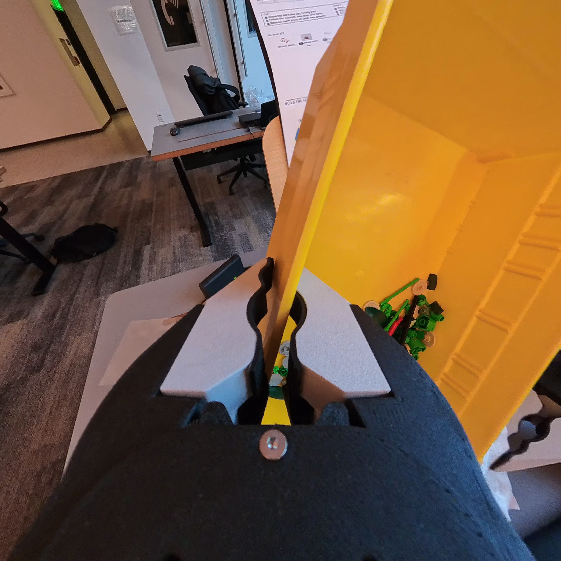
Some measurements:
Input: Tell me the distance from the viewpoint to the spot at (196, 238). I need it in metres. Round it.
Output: 2.1m
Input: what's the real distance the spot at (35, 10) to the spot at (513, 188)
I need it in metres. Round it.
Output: 7.4m
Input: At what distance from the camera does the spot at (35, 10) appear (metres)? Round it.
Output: 4.1m
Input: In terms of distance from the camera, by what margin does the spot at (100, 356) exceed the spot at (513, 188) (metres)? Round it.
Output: 0.3m
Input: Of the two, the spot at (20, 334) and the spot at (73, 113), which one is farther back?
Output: the spot at (73, 113)
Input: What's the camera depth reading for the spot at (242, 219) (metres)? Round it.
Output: 2.2m
